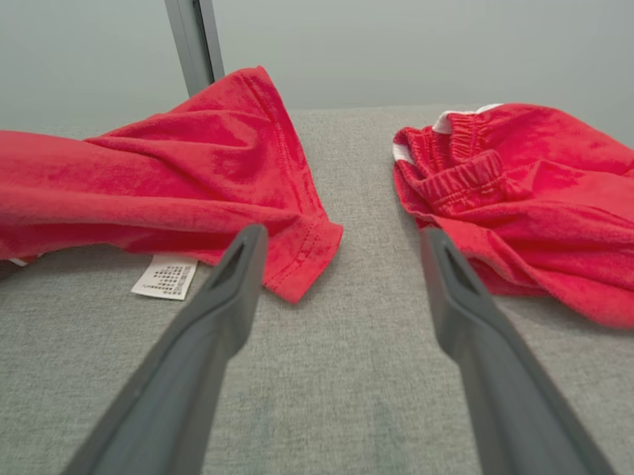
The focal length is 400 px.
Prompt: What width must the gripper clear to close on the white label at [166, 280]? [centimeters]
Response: Approximately 2.6 cm.

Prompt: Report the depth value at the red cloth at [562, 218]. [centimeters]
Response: Approximately 18.4 cm.

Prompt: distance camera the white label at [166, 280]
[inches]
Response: Approximately 7.8 in.

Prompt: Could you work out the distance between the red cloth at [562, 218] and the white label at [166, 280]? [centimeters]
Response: Approximately 19.5 cm.

